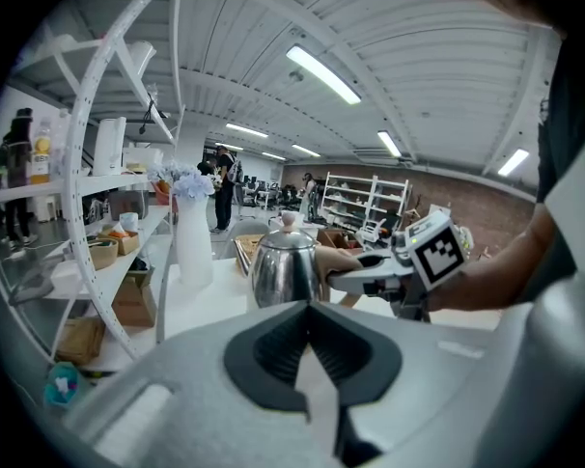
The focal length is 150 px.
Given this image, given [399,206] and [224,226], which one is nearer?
[224,226]

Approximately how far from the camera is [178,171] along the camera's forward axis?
0.814ft

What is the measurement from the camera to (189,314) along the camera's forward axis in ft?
0.88

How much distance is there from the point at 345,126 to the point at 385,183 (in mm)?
2076

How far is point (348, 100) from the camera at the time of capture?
155.4 cm

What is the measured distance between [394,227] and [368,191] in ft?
4.82

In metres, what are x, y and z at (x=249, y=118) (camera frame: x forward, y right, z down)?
(3.429, -1.271, -3.290)

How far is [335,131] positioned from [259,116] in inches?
84.45

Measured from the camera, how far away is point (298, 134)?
4182mm

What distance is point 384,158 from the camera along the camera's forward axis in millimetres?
3626

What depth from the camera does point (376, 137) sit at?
9.959 feet

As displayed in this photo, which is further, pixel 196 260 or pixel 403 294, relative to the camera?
pixel 196 260

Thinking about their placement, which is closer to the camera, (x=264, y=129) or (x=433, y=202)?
(x=433, y=202)

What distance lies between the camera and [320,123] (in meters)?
3.16

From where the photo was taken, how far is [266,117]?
329.8 centimetres

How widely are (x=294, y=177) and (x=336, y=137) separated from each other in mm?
2083

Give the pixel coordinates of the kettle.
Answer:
[282, 270]

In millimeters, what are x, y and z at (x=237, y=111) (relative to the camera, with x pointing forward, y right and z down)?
(3066, -1496, -3234)
